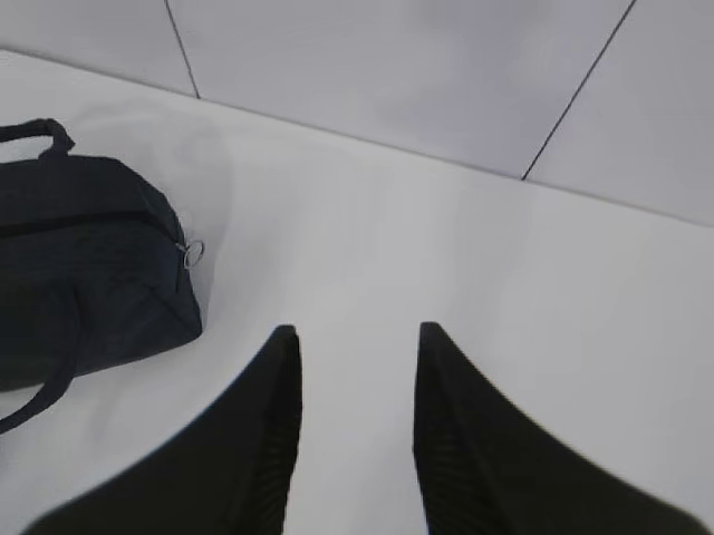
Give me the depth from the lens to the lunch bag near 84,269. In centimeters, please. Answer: 40.0
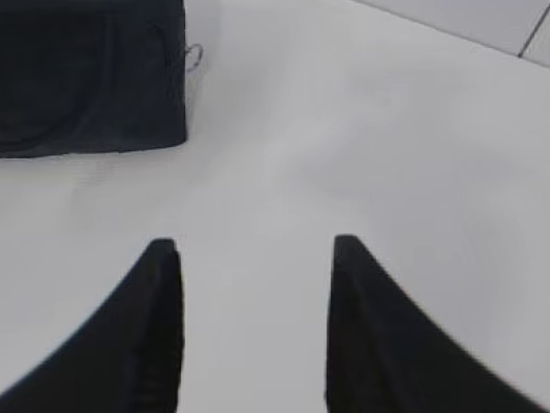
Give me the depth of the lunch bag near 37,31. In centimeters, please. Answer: 52.6
